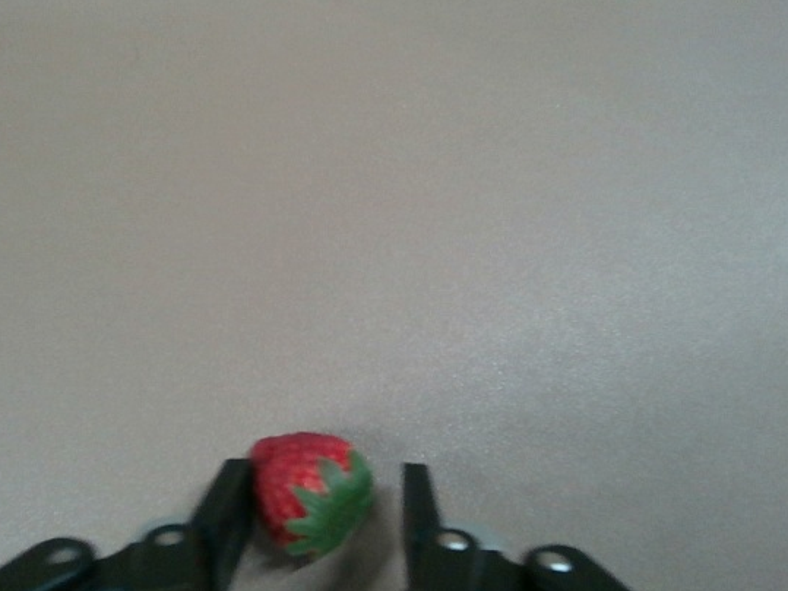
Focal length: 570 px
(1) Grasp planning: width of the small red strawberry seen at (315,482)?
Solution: 3.1 centimeters.
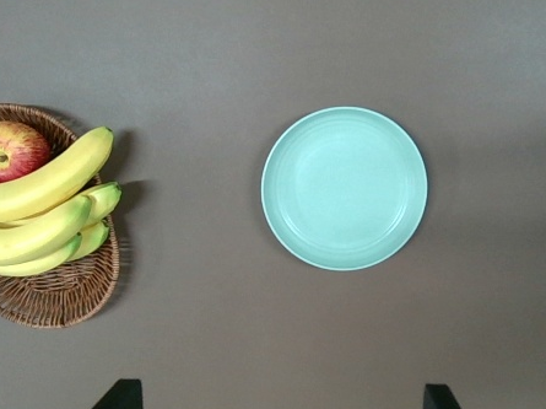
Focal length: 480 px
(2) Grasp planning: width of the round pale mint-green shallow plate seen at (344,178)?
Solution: 19.8 centimeters.
